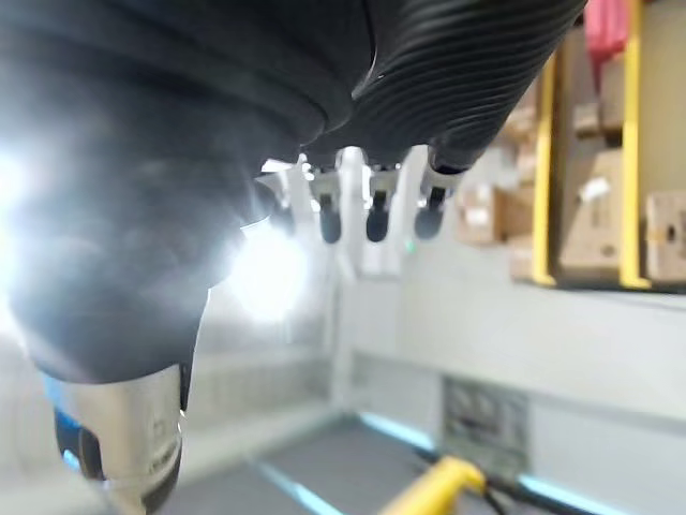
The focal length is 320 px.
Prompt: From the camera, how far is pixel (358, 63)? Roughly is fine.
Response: 5 cm

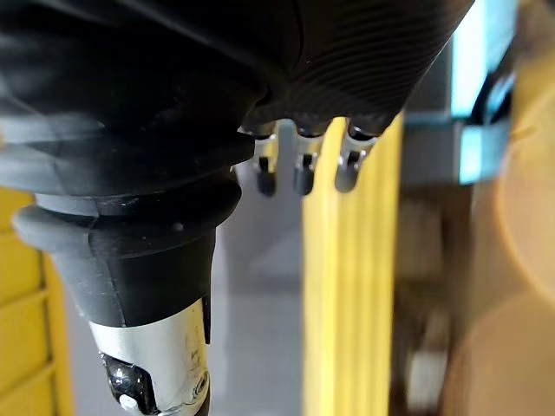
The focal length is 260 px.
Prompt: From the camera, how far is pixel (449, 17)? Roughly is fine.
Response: 6 cm

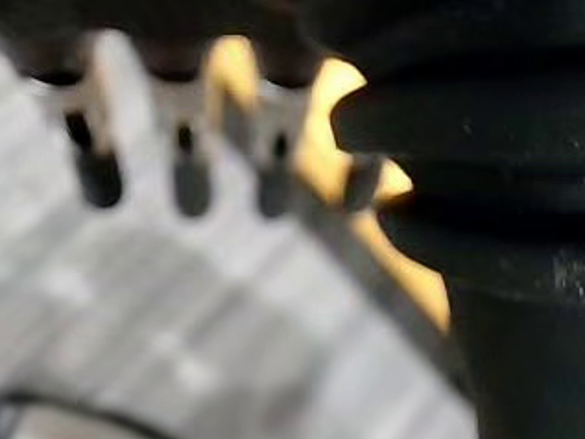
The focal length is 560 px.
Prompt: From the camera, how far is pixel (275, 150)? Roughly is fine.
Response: 16 cm

